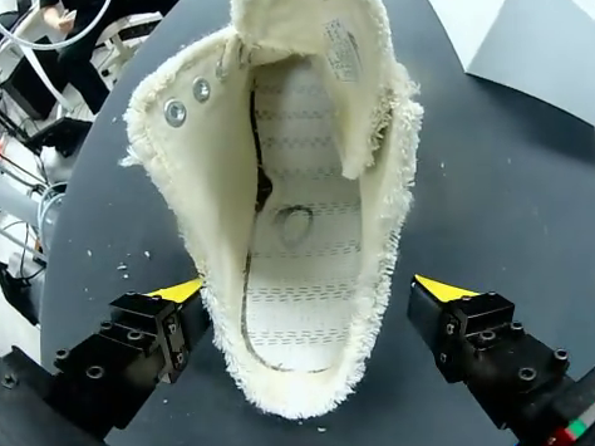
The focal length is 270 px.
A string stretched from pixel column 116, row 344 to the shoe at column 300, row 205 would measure 12 cm.
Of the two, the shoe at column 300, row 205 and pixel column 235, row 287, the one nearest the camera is pixel column 235, row 287.
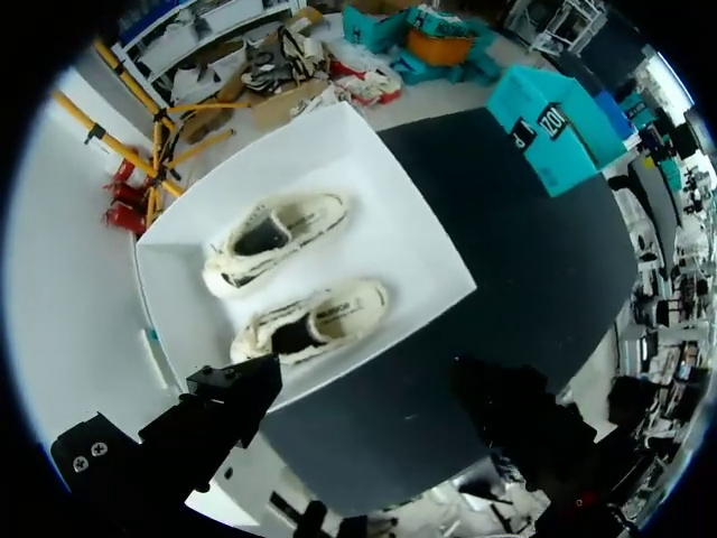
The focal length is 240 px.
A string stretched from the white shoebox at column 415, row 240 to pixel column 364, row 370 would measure 22 cm.
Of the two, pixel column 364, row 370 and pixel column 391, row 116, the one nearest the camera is pixel column 364, row 370.
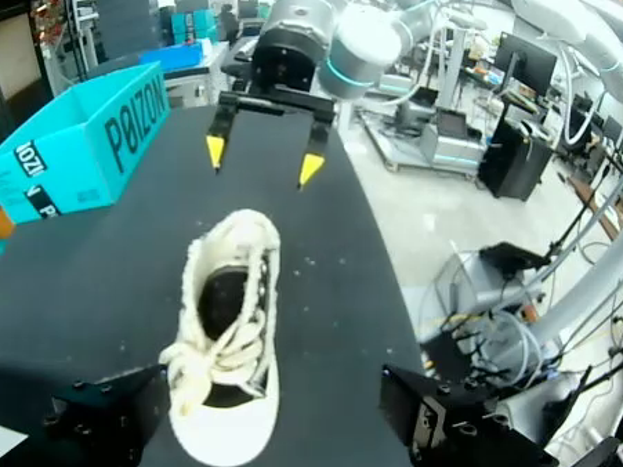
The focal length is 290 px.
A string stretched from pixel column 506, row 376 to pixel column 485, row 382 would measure 10 cm.
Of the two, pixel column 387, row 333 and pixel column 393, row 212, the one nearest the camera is pixel column 387, row 333.
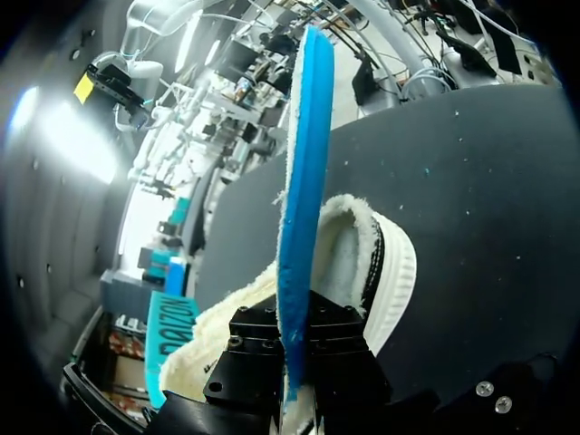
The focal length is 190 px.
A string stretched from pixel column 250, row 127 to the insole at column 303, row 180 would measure 247 cm.
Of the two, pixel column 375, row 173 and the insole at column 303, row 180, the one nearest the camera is the insole at column 303, row 180.
